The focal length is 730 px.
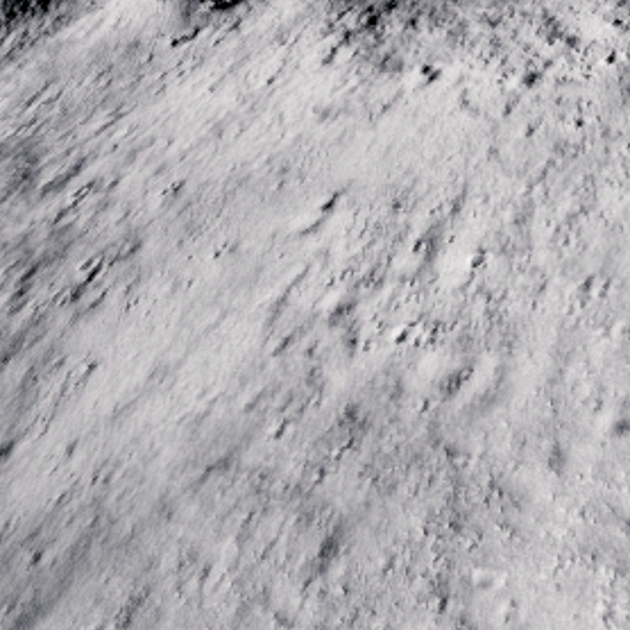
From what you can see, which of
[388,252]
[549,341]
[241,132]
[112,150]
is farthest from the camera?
[112,150]

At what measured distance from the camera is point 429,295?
16968mm

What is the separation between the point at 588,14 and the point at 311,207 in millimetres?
11878

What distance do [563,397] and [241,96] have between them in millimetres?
26346

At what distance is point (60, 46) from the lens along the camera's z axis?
61.7 meters

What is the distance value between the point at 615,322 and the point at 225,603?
8747 millimetres

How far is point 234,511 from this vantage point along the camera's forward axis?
13844mm

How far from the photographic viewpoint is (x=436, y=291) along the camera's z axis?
16984 millimetres

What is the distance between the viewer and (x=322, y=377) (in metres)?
16.3

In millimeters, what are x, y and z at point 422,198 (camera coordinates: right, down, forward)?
(3107, -3053, 20823)

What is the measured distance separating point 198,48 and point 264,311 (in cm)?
3121

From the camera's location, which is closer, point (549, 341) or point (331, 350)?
point (549, 341)

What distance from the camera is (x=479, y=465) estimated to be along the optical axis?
12071mm

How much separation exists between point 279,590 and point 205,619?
4.55ft

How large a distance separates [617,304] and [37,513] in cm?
1299

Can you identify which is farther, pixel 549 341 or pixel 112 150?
pixel 112 150

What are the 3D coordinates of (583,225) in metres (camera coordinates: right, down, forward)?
(6.09, -1.93, 16.31)

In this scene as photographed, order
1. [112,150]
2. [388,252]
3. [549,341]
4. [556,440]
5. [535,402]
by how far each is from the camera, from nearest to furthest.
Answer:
[556,440], [535,402], [549,341], [388,252], [112,150]

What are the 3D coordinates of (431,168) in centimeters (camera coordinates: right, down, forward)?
(353, -404, 2198)

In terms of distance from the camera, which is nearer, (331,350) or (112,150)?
(331,350)

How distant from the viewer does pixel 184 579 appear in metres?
12.9

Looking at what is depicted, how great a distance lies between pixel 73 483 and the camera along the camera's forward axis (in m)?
16.7

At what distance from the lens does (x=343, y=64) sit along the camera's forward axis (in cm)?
3316
